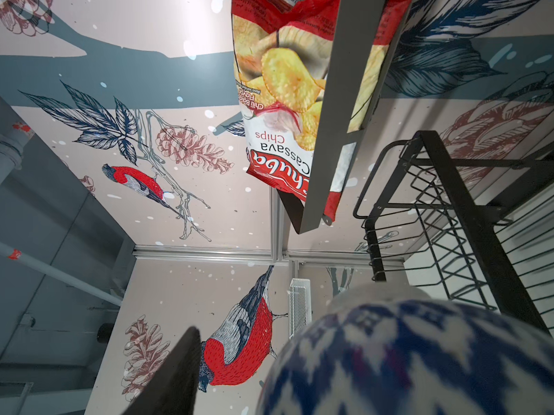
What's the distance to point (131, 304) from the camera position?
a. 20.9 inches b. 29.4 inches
b

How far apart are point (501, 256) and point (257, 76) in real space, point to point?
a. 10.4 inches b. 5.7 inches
a

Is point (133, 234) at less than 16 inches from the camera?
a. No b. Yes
a

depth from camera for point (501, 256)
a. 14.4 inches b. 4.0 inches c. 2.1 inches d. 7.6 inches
d

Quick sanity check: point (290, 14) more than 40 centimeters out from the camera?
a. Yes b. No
b

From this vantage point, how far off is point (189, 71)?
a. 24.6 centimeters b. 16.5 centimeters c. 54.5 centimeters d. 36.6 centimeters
d

